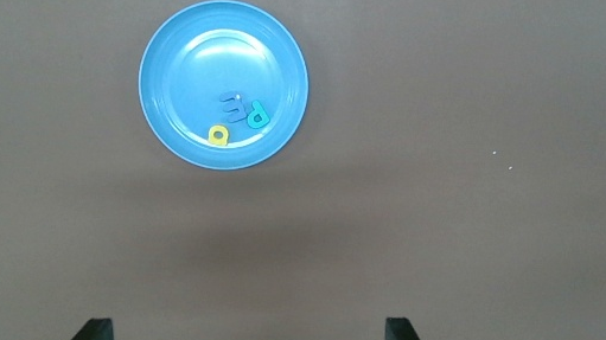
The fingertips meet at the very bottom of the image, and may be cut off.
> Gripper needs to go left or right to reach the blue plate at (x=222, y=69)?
Left
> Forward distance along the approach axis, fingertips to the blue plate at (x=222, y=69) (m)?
0.404 m
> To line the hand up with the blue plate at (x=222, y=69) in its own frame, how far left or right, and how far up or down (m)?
0.060 m left; 0.130 m up
